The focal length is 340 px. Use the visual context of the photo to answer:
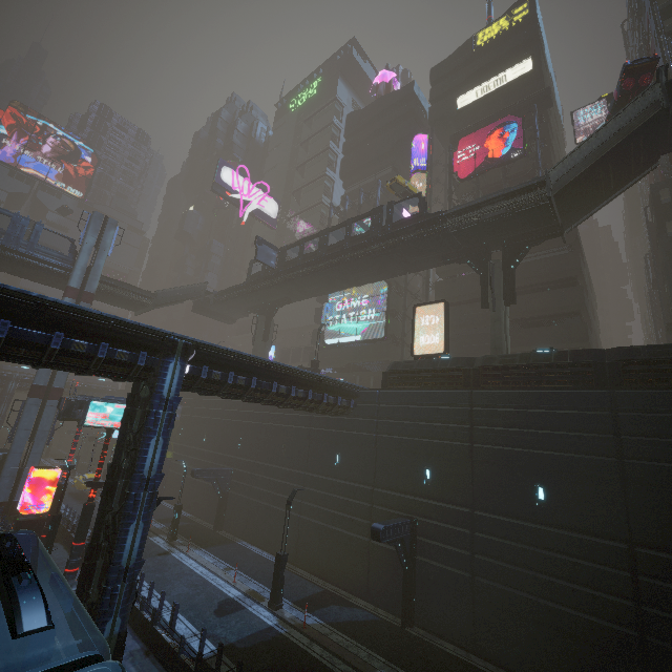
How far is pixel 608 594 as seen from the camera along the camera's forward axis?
42.6ft

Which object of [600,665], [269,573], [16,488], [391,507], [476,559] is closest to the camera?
[600,665]

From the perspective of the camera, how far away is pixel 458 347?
30719mm

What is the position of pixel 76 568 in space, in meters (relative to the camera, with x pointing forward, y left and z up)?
(17.34, 13.41, -12.01)

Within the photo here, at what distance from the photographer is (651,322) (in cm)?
4000

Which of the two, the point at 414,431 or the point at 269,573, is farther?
the point at 269,573

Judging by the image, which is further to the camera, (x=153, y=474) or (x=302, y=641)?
(x=302, y=641)

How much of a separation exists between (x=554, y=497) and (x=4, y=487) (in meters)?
37.5

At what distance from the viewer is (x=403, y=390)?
21516mm

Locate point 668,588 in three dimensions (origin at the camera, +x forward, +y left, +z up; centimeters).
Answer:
(1198, -1185, -901)

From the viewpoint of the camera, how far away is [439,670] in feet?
45.5

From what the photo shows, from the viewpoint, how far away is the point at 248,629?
1525cm

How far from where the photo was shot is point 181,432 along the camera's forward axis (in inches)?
1497

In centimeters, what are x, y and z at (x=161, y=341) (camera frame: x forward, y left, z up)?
(1351, 703, -23)

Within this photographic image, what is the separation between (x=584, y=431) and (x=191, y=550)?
25.2 m

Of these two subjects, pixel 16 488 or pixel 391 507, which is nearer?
pixel 391 507

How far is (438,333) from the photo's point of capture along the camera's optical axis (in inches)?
1794

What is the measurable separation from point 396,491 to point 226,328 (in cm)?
6122

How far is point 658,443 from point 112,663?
21.4 m

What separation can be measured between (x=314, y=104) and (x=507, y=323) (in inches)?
2724

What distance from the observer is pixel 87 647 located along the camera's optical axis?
11539mm

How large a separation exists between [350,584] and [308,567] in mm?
3537

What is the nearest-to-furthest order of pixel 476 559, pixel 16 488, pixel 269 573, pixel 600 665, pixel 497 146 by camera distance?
pixel 600 665, pixel 476 559, pixel 269 573, pixel 16 488, pixel 497 146
